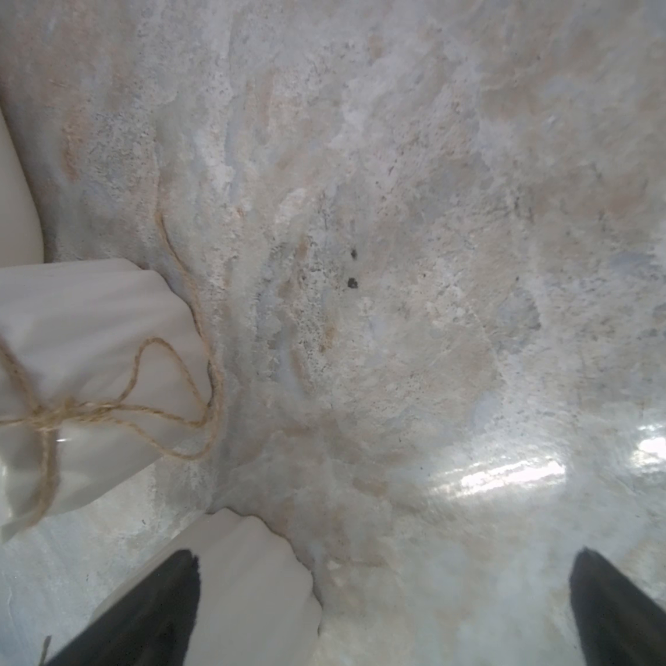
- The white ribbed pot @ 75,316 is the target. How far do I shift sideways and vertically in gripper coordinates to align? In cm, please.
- Shift 12.3 centimetres left and 3.1 centimetres up.
